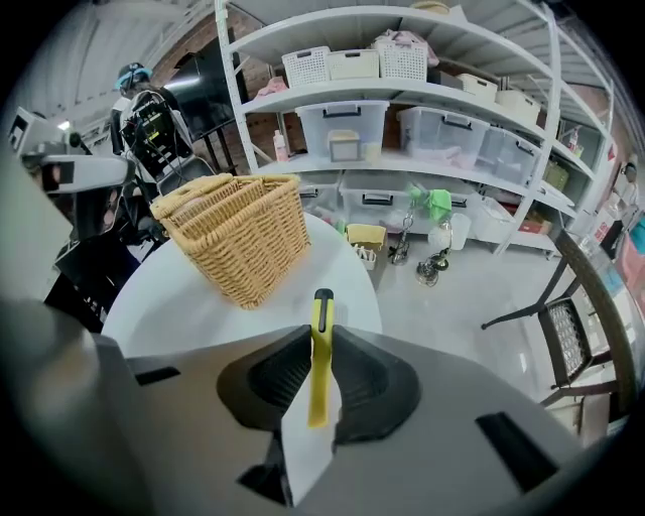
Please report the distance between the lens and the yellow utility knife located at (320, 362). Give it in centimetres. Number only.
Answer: 9.8
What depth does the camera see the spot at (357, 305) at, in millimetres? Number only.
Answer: 133
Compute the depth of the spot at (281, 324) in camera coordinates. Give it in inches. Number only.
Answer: 5.1
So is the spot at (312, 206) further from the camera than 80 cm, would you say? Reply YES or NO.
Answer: YES
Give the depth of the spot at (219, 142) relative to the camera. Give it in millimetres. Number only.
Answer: 1244
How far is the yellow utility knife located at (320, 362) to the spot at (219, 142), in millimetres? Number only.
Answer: 2093
